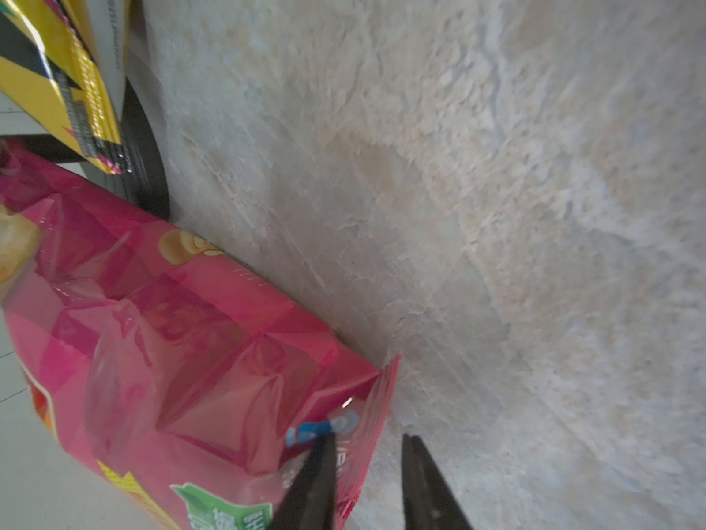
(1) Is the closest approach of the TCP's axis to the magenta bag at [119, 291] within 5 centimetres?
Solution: nope
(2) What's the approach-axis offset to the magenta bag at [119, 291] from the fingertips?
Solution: 4.3 centimetres
